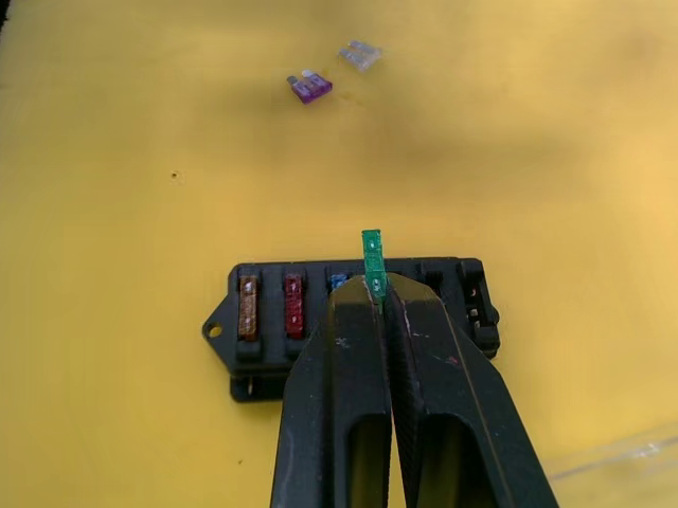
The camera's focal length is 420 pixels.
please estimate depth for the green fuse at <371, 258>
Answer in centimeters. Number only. 10.0
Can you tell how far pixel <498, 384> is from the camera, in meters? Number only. 0.065
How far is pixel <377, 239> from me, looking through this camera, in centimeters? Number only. 10.6
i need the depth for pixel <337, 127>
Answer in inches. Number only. 7.7
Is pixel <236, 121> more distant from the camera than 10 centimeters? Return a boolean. true
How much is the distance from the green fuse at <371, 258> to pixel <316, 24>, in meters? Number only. 0.173
